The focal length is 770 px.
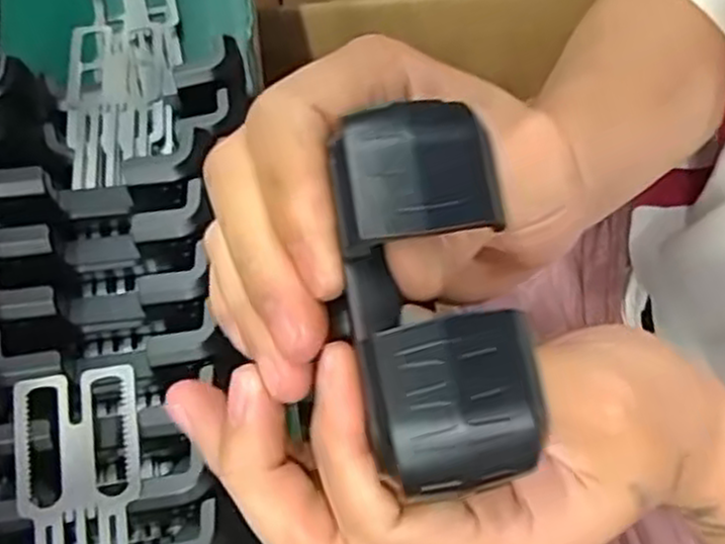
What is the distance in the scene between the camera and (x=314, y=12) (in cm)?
63.5

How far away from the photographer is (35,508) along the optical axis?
0.920 ft

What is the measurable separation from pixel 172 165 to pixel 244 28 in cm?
15.3

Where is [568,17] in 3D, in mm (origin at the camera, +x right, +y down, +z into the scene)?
(171, -208, 624)

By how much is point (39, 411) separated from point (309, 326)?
0.557 ft

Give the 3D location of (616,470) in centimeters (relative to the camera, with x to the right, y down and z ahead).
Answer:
(6.0, 4.7, 17.5)

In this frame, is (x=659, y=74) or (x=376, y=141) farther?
(x=659, y=74)

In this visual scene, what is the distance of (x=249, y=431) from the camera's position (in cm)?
17.8

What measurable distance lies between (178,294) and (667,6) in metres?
0.241

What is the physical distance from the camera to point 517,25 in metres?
0.628

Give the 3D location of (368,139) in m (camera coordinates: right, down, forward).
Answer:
(0.002, -0.028, 0.163)

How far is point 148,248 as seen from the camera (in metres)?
0.319

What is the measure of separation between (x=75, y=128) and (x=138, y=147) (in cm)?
3.0

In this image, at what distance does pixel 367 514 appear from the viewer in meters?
0.162

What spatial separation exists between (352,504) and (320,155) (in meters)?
0.075

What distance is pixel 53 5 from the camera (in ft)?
1.536

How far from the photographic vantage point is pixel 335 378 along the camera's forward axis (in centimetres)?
16.6

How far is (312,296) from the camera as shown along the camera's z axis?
168 millimetres

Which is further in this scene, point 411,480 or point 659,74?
point 659,74

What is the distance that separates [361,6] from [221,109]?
30.0 cm
